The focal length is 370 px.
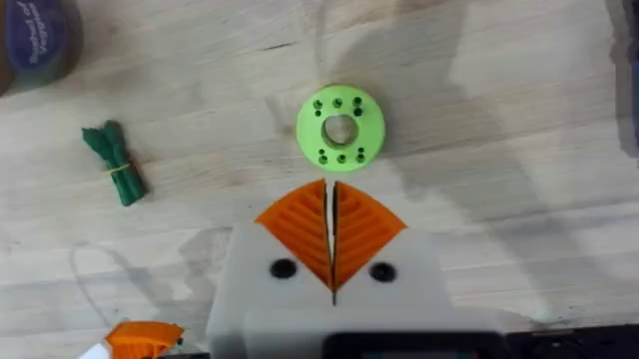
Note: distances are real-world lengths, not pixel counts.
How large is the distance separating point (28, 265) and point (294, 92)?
18.06 inches

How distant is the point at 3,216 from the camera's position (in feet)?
1.599

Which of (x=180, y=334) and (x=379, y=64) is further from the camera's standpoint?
(x=379, y=64)

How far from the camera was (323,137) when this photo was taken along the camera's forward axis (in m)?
0.371

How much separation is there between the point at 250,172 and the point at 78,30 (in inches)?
9.18

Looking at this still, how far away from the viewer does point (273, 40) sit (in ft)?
1.187

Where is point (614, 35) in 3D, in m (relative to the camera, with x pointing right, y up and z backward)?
(0.255, 0.122, -0.320)

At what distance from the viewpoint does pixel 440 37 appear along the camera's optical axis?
340mm

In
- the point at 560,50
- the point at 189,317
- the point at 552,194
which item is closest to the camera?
the point at 560,50

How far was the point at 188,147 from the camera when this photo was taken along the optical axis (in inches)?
16.32

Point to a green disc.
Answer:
[339, 128]

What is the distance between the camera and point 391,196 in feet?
1.316

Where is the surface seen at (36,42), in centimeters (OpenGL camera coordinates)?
(-26.7, 12.2, -33.8)

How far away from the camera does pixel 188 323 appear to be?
19.96 inches

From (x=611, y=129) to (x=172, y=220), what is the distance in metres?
0.484

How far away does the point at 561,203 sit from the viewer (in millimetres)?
378

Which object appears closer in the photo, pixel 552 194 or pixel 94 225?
pixel 552 194

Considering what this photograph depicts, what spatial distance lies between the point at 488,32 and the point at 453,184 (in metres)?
0.152
